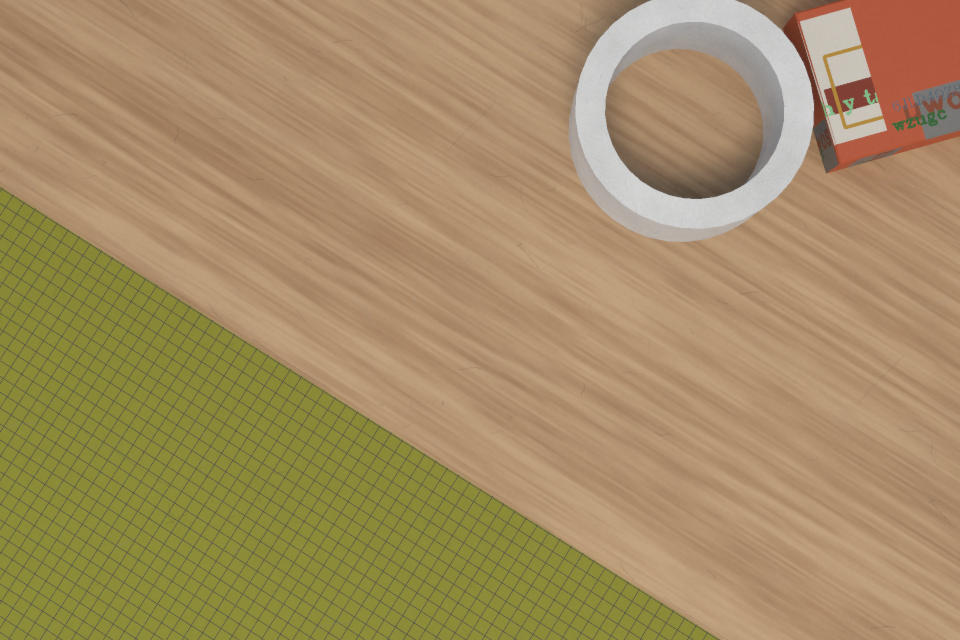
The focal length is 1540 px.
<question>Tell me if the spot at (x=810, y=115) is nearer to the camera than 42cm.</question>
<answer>no</answer>
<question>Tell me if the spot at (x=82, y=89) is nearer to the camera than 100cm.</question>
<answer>yes</answer>
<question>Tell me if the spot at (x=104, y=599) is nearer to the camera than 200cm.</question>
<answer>yes</answer>
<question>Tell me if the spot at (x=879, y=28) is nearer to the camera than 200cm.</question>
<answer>yes</answer>
